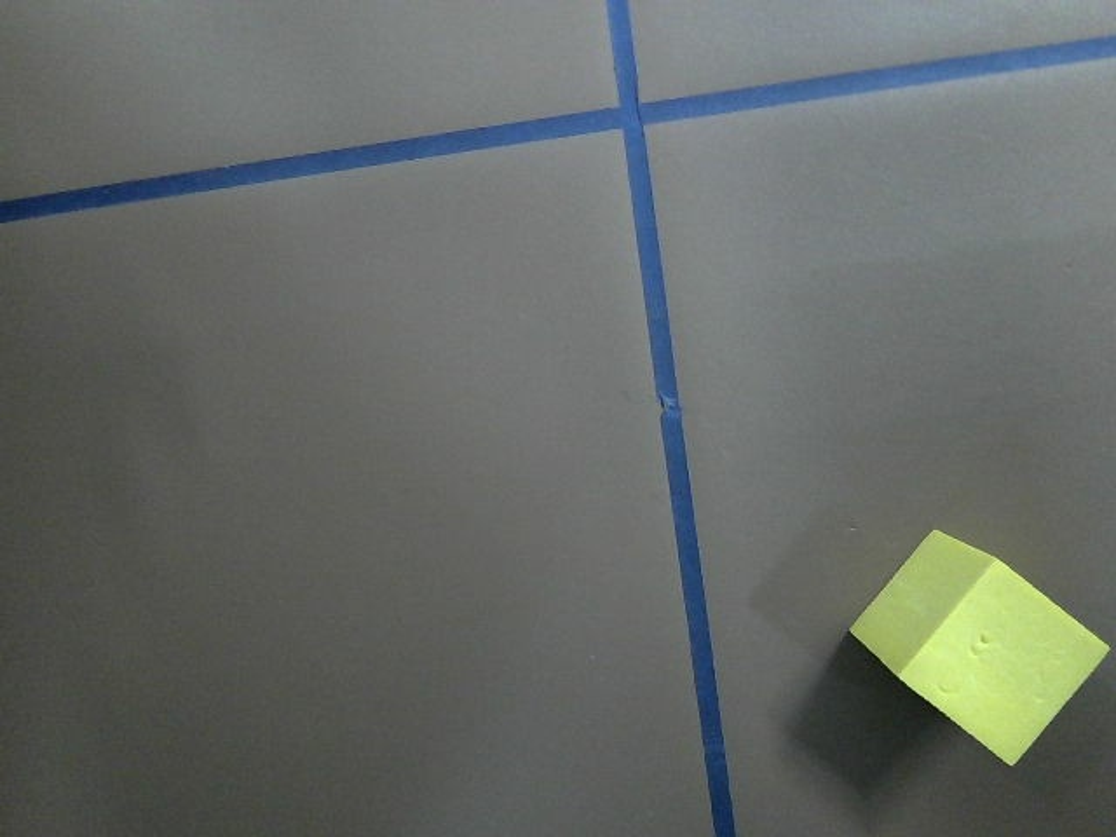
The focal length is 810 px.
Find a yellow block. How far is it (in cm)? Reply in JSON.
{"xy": [959, 623], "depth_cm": 31.9}
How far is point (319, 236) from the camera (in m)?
0.383
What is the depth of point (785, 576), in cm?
38.3
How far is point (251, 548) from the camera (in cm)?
39.0
